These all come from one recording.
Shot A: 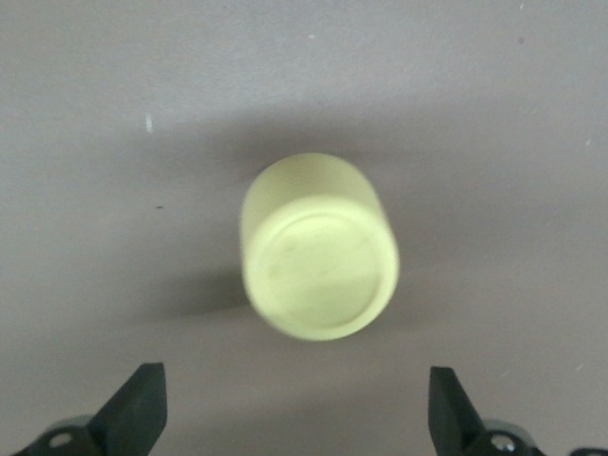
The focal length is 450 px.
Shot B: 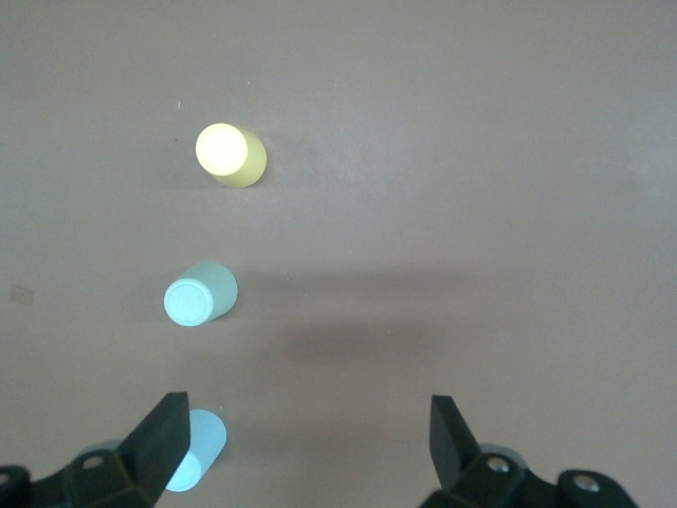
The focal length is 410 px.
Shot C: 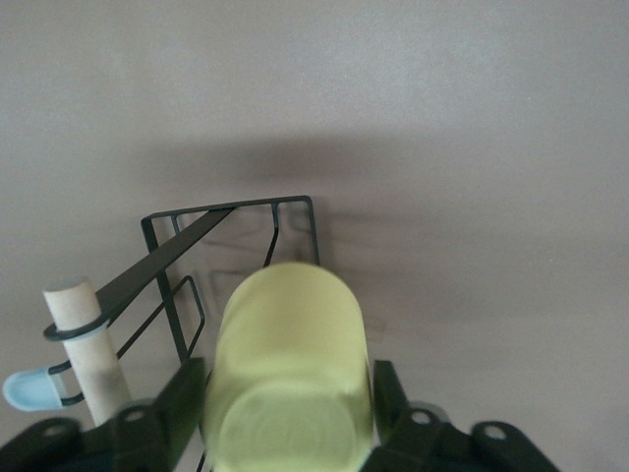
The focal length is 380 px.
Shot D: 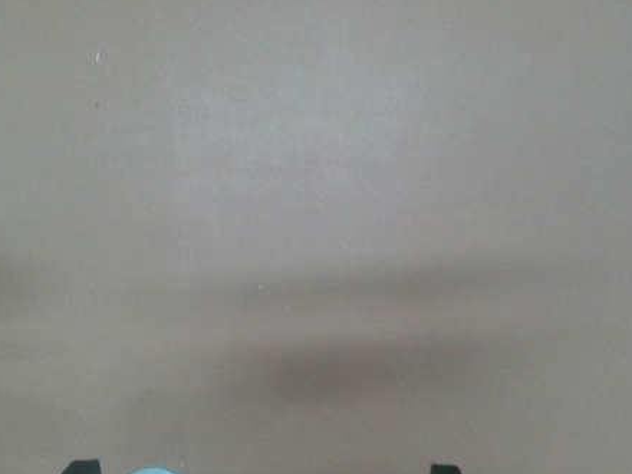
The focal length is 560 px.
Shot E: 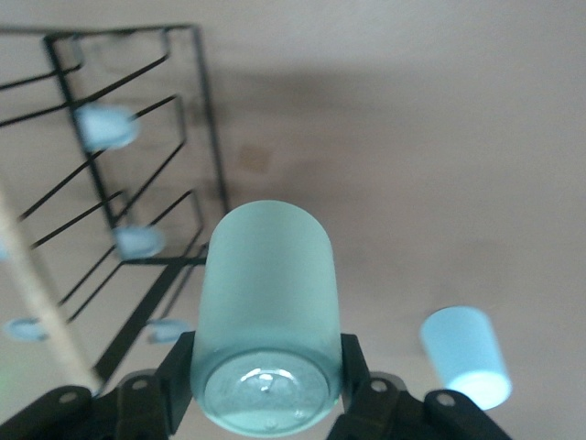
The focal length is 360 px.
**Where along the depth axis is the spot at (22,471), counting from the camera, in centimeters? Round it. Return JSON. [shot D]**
{"result_cm": 56}

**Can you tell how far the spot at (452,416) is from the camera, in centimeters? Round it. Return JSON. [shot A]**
{"result_cm": 12}

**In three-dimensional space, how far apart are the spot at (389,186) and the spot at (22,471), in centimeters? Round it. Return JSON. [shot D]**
{"result_cm": 48}

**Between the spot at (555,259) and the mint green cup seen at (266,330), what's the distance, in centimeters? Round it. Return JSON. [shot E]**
{"result_cm": 36}

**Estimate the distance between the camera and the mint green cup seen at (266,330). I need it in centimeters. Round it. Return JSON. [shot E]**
{"result_cm": 12}

